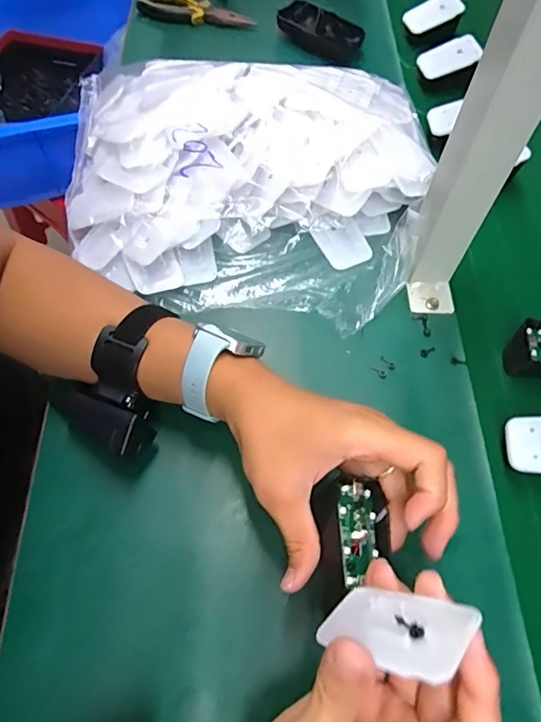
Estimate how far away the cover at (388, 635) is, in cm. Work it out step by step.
Opposite edges: (330, 613), (466, 651)
Real span ≈ 6.4 cm
Apparent span = √((466 - 330)² + (651 - 613)²) = 141 px
Focal length ≈ 510 px
Depth = focal length × real span / apparent span = 510 × 6.4 / 141 = 23.1 cm
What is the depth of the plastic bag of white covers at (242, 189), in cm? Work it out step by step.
Opposite edges: (66, 192), (426, 192)
Real span ≈ 34.1 cm
Apparent span = 426 - 66 = 360 px
Depth = focal length × real span / apparent span = 510 × 34.1 / 360 = 48.3 cm
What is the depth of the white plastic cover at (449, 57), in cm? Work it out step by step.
Opposite edges: (419, 72), (480, 45)
Real span ≈ 8.0 cm
Apparent span = √((480 - 419)² + (72 - 45)²) = 67 px
Depth = focal length × real span / apparent span = 510 × 8.0 / 67 = 60.9 cm
